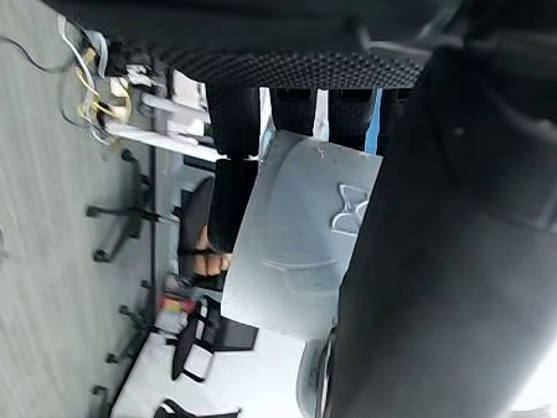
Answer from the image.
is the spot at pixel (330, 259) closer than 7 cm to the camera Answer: no
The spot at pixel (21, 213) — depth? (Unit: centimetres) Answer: 138.5 cm
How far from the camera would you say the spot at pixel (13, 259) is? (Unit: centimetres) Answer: 140.3 cm
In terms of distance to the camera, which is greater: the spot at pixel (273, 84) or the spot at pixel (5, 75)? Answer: the spot at pixel (5, 75)
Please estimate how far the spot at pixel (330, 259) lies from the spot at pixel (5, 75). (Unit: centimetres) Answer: 136.8 cm
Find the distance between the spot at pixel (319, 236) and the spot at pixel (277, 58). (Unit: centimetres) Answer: 4.5 cm
